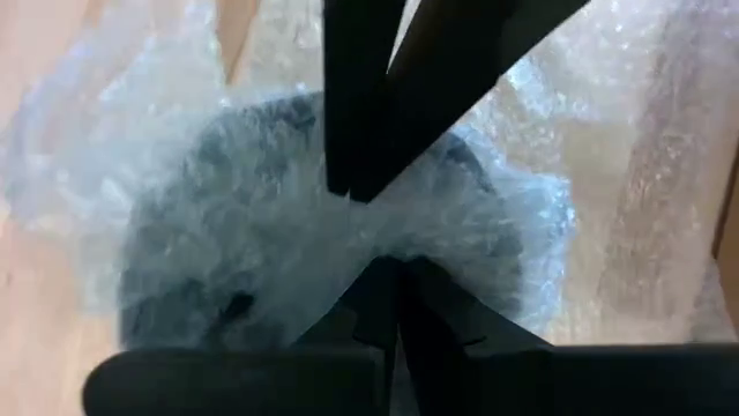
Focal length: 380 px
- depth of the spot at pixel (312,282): 11 centimetres
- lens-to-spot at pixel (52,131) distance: 13 centimetres
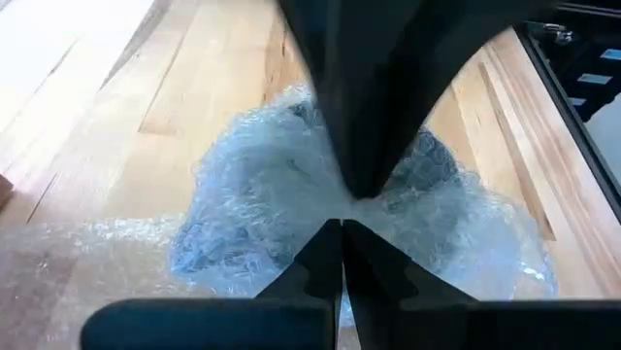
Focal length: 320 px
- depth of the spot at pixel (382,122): 10 centimetres
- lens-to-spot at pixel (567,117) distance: 32 centimetres
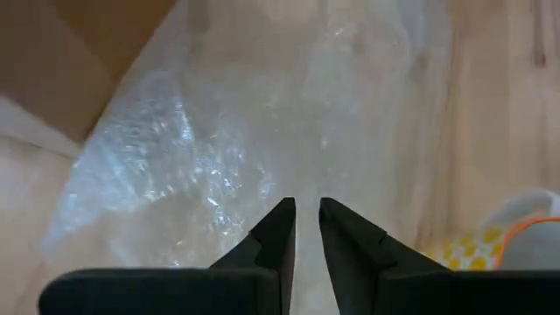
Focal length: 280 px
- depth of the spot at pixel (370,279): 6 centimetres
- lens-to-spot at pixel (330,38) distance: 31 centimetres
